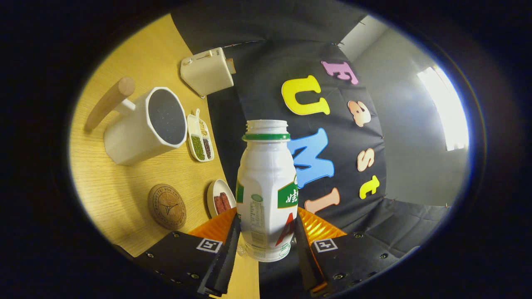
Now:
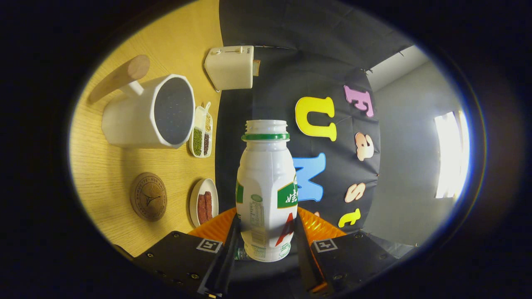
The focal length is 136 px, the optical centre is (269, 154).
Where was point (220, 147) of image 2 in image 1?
[222, 148]
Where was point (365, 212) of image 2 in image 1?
[383, 178]
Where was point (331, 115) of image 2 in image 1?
[318, 91]
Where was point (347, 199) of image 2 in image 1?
[360, 168]
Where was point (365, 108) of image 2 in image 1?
[349, 77]
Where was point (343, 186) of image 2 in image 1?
[352, 156]
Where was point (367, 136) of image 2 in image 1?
[359, 102]
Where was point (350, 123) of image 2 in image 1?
[339, 94]
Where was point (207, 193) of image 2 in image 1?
[222, 194]
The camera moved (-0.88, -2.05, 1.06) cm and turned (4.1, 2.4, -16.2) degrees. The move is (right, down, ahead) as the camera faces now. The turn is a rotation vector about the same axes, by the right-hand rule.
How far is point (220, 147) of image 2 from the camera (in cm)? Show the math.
Match in image 1: (222, 148)
Lens distortion: small
With the camera's turn undone = (222, 148) rotated by (-4.1, -2.4, 16.2) degrees = (218, 144)
Shift in y = 144 − 147 = -3 px, too small to triangulate
Depth by eye ≈ 73.3 cm
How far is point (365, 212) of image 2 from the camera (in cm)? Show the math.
Match in image 1: (383, 178)
Lens distortion: too large to triangulate
Depth by eye ≈ 93.0 cm
